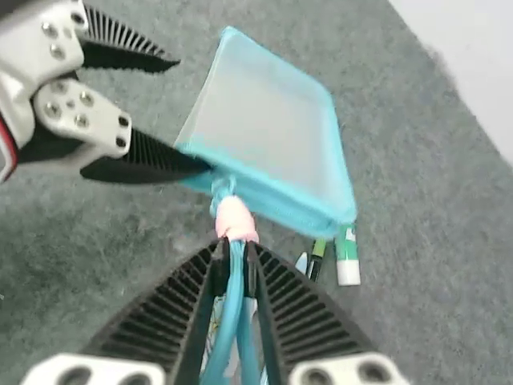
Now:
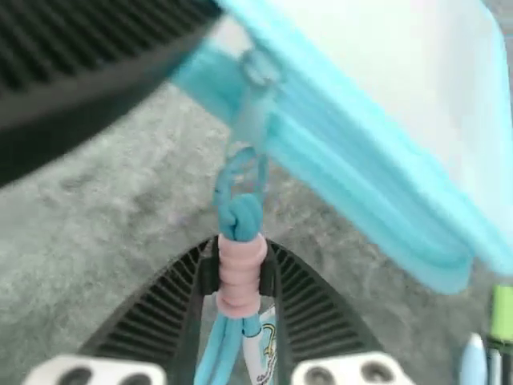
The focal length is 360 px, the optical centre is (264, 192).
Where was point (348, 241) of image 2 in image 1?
hidden
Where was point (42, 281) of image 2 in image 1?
[68, 197]
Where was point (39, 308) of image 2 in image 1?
[65, 211]
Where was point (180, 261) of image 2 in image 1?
on the gripper
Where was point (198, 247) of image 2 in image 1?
on the gripper
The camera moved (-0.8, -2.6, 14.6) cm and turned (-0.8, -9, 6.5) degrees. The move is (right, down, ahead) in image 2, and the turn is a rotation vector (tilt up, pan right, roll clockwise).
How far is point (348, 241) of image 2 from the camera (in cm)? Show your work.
In image 1: hidden, so can't triangulate
Depth by eye ≈ 18.4 cm
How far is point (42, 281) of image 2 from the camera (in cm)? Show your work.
In image 1: (68, 197)
Lens distortion: small
Corrected for the turn = (68, 197) rotated by (0.8, 9, -6.5) degrees = (137, 209)
Shift in x = 137 - 42 = 95 px
Pixels from centre = 137 - 264 = -127 px
Depth = (focal length · move right - pixels from centre · move ahead) / shift = (360 · (-0.8) - (-127) · 14.6) / 95 = (-288 - (-1854.2)) / 95 = 1566.2 / 95 = 16.5 cm
